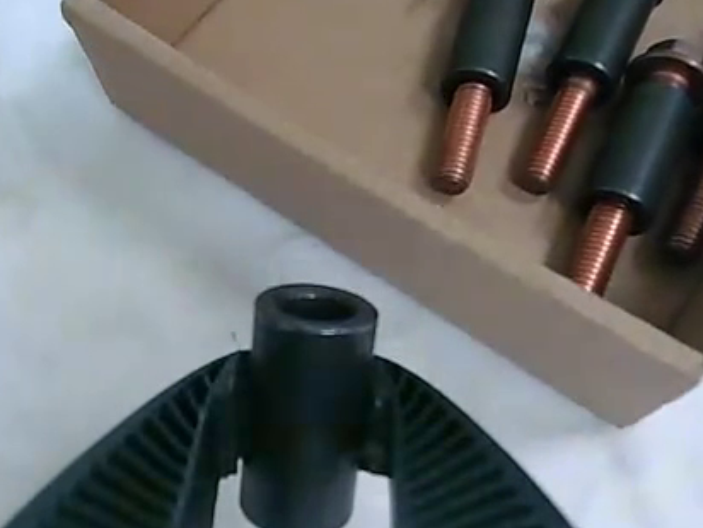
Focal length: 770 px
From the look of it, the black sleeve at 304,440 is 12.0 cm from the camera.
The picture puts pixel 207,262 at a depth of 18.7 cm.
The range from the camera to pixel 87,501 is 9.3 cm.
